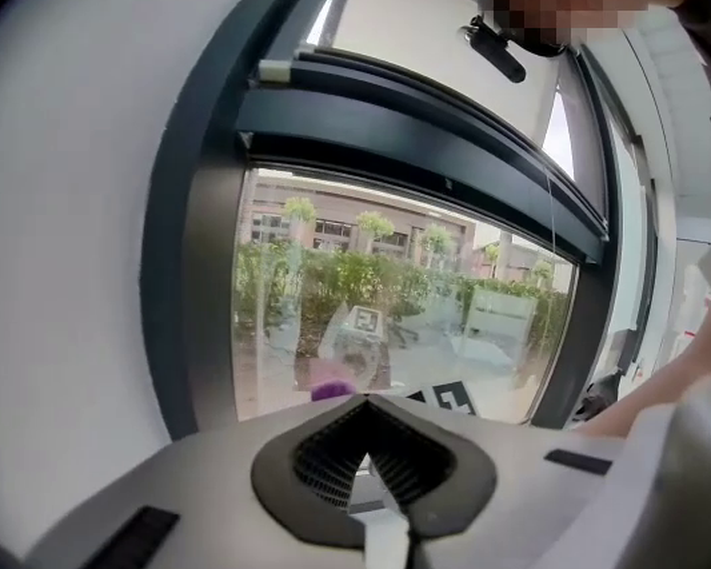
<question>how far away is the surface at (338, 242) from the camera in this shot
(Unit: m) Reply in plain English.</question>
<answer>Roughly 0.293 meters from the viewpoint.</answer>
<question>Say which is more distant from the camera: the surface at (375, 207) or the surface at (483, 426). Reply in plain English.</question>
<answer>The surface at (375, 207).</answer>
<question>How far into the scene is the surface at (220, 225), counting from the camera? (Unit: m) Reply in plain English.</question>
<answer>It's 0.187 meters away.</answer>
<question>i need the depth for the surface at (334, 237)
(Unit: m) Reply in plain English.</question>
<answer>I'd estimate 0.291 meters.</answer>
